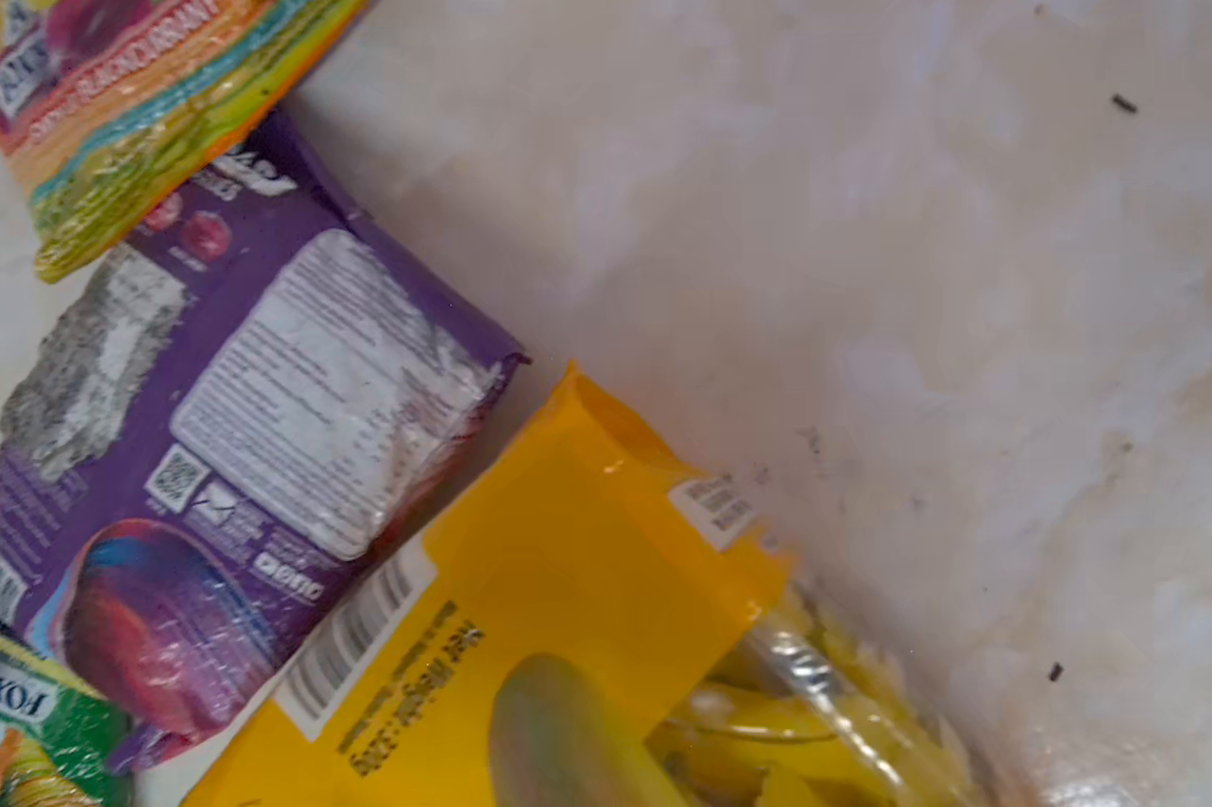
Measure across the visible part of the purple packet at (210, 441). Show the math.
Actual size: about 12.6 cm
Edges: (33, 645), (388, 237)
Size in pixels = sqrt((388 - 33)^2 + (645 - 237)^2) = 541 px
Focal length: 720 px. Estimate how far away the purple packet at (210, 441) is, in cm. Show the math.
Distance = focal length * actual size / size in pixels = 720 * 12.6 / 541 = 16.8 cm
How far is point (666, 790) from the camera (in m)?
0.12
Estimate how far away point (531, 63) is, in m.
0.19
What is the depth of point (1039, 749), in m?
0.16
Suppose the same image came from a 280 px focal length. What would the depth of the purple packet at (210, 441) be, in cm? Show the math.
Distance = focal length * actual size / size in pixels = 280 * 12.6 / 541 = 6.5 cm
